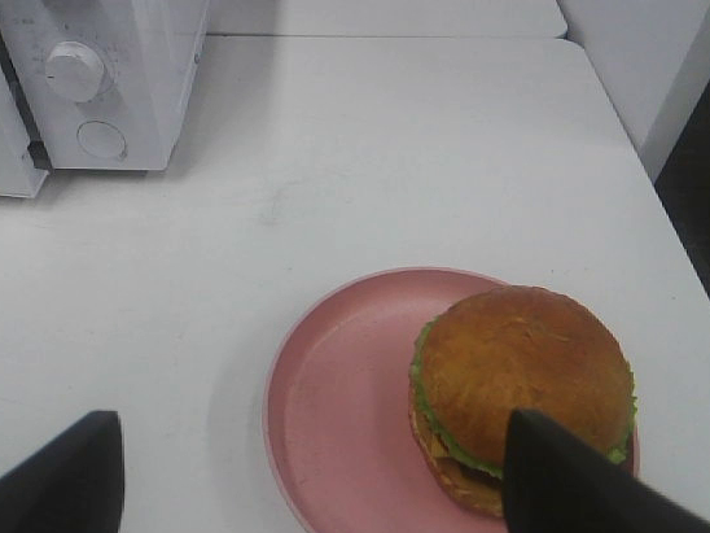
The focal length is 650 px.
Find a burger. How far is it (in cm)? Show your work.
Location: (524, 370)
Edges: (416, 436), (619, 349)
Size in pixels = √((619 − 416)² + (436 − 349)²) = 221 px
True size ≈ 11.2 cm
Depth = focal length × true size ÷ size in pixels = 650 × 11.2 ÷ 221 = 32.9 cm
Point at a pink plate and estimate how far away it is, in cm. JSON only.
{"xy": [334, 429], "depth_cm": 38.2}
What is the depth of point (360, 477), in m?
0.364
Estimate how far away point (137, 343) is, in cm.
43.1
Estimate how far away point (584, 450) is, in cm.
10.2
